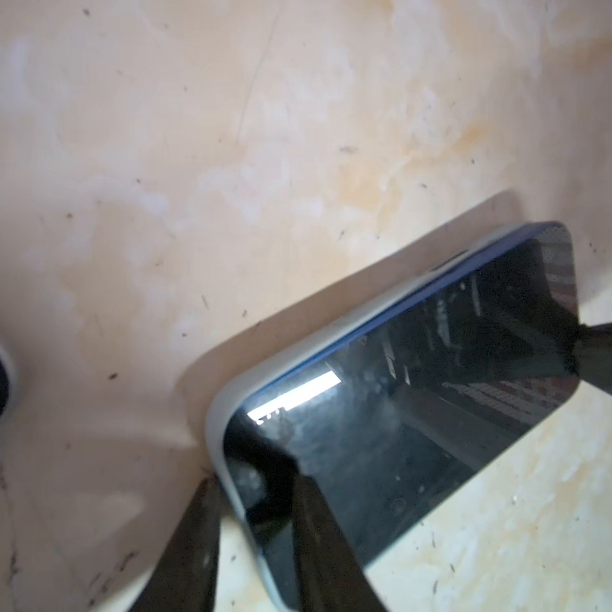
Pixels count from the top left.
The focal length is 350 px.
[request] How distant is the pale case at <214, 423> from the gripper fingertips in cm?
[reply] 2.4 cm.
